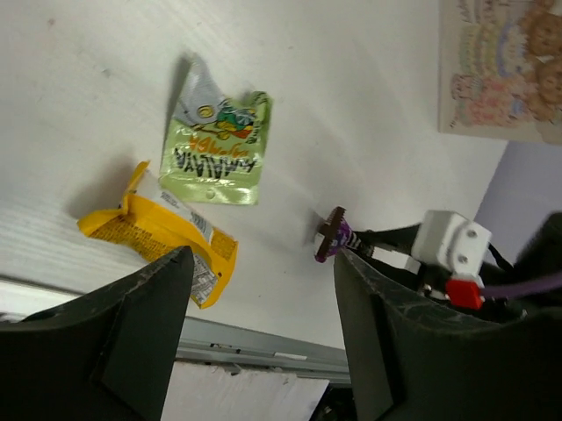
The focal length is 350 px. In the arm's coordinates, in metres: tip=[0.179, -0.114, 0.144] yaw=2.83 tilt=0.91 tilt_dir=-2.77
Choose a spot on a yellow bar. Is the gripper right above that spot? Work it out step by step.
Yellow bar: pixel (162, 229)
Going straight down, the gripper lands at: (155, 200)
Error right in the picture ~ 0.001 m
Error up in the picture ~ -0.019 m
Picture right, in the arm's axes = (cos(yaw), sin(yaw)) = (cos(2.83), sin(2.83)) = (-0.952, 0.307)
Picture up, in the arm's axes = (-sin(yaw), cos(yaw)) = (-0.307, -0.952)
Move = error right * picture right + error up * picture up = 0.001 * (-0.952, 0.307) + (-0.019) * (-0.307, -0.952) = (0.005, 0.018) m
New position = tip + move = (0.179, -0.114) + (0.005, 0.018) = (0.184, -0.096) m
Length of the move = sqrt(0.005**2 + 0.018**2) = 0.019 m
Lined up (within 0.02 m)? 0.019 < 0.02, so yes
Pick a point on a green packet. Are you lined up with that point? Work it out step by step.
Green packet: pixel (219, 152)
Going straight down, the gripper lands at: (155, 200)
Error right in the picture ~ 0.068 m
Error up in the picture ~ 0.018 m
Picture right, in the arm's axes = (cos(yaw), sin(yaw)) = (cos(2.83), sin(2.83)) = (-0.952, 0.307)
Picture up, in the arm's axes = (-sin(yaw), cos(yaw)) = (-0.307, -0.952)
Move = error right * picture right + error up * picture up = 0.068 * (-0.952, 0.307) + 0.018 * (-0.307, -0.952) = (-0.070, 0.004) m
New position = tip + move = (0.179, -0.114) + (-0.070, 0.004) = (0.109, -0.110) m
Length of the move = sqrt((-0.070)**2 + 0.004**2) = 0.070 m
Lined up (within 0.02 m)? 0.070 >= 0.02, so no
